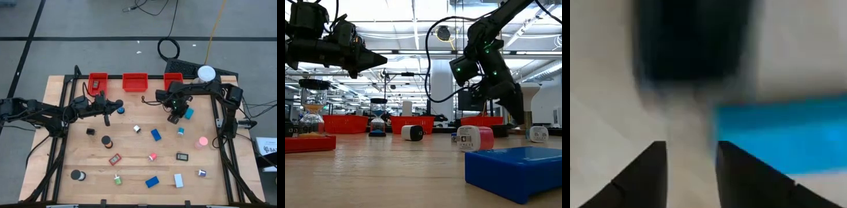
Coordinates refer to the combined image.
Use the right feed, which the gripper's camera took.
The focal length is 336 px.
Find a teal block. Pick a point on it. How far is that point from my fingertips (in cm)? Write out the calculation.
Where the fingertips would meet: pixel (692, 155), depth ≈ 10.9 cm
Teal block: pixel (797, 130), depth ≈ 12.6 cm
Forward = object depth - fingertip depth = 12.6 - 10.9 = 1.7 cm
Right of the fingertips ≈ 4.1 cm
Down from the fingertips ≈ -0.6 cm
Total distance = √(forward² + right² + down²) = √(1.7² + 4.1² + (-0.6)²) = 4.5 cm
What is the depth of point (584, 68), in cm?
12.5
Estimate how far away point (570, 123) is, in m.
0.14
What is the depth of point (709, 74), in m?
0.12
